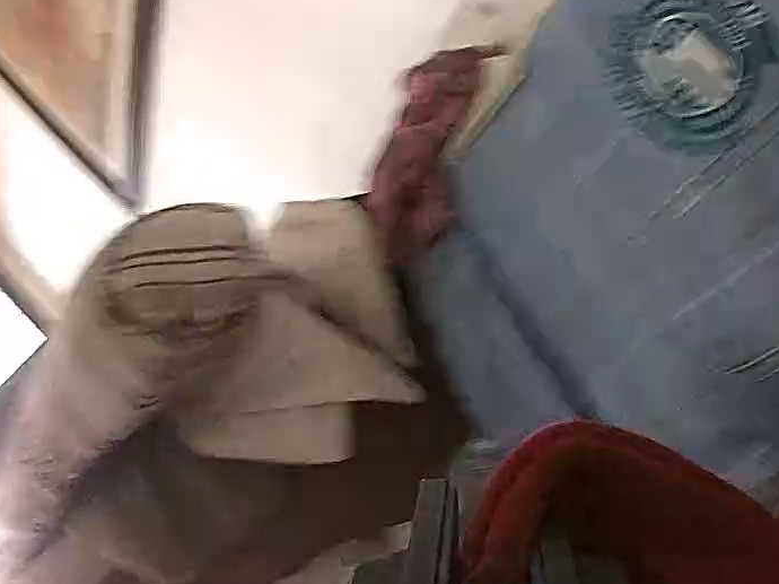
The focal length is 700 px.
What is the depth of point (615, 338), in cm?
70.1
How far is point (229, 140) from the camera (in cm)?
153.9
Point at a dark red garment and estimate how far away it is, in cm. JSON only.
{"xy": [405, 202], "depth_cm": 94.8}
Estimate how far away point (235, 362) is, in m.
0.876
